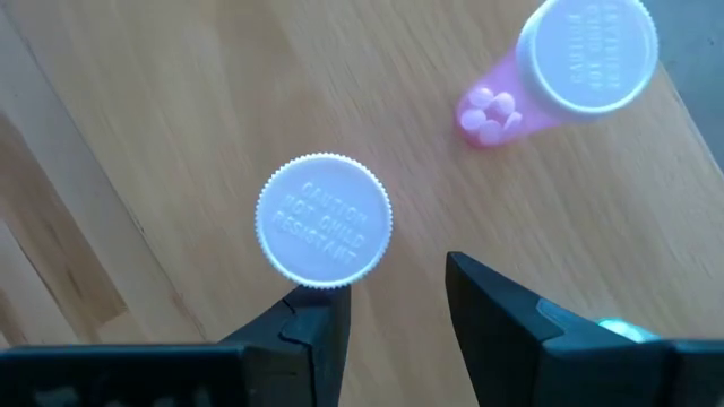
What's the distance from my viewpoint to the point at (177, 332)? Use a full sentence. The point at (177, 332) is at a depth of 0.28 m.
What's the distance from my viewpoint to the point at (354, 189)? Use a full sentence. The point at (354, 189) is at a depth of 0.07 m.
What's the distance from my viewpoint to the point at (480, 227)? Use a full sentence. The point at (480, 227) is at a depth of 0.13 m.
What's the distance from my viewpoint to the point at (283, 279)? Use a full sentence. The point at (283, 279) is at a depth of 0.13 m.
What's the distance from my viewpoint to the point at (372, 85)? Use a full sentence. The point at (372, 85) is at a depth of 0.13 m.
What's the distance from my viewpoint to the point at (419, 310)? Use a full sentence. The point at (419, 310) is at a depth of 0.13 m.
